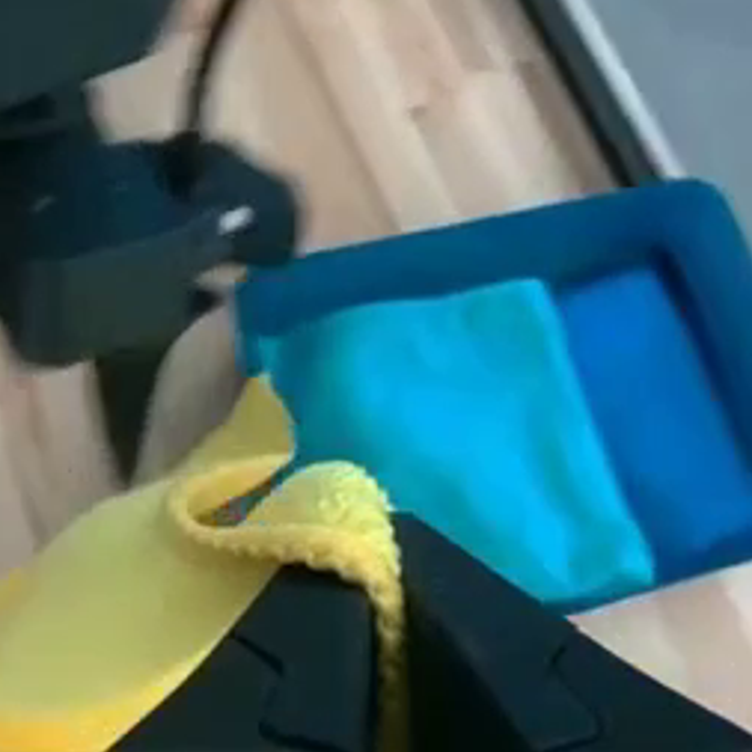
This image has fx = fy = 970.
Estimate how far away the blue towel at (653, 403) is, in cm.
47.5
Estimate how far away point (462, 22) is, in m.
0.58
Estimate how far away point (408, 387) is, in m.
0.45
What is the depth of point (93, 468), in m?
0.47
